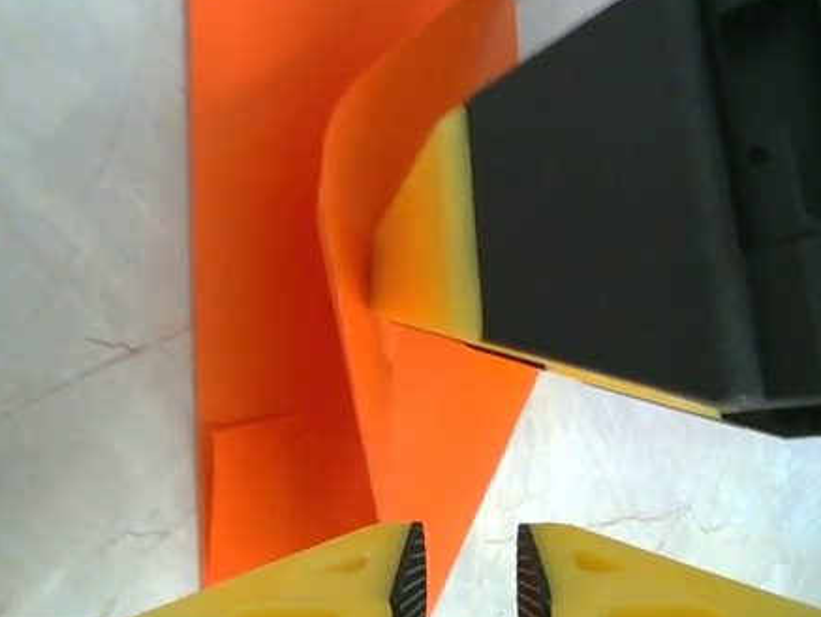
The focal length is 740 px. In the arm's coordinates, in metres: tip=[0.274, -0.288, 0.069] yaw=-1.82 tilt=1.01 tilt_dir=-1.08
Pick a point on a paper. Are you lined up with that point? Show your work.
Paper: pixel (269, 204)
Going straight down, the gripper lands at: (240, 518)
Offset right in the image ≈ 0.002 m
Offset up in the image ≈ 0.055 m
Image right, in the arm's axes = (cos(yaw), sin(yaw)) = (cos(-1.82), sin(-1.82)) = (-0.247, -0.969)
Image up, in the arm's axes = (-sin(yaw), cos(yaw)) = (0.969, -0.247)
Move = offset right × image right + offset up × image up = 0.002 × (-0.247, -0.969) + 0.055 × (0.969, -0.247) = (0.053, -0.016) m
Goal = tip + move = (0.274, -0.288) + (0.053, -0.016) = (0.327, -0.304) m
Length of the move = √(0.053² + (-0.016)²) = 0.055 m
Lined up (within 0.02 m)? 0.055 ≥ 0.02, so no
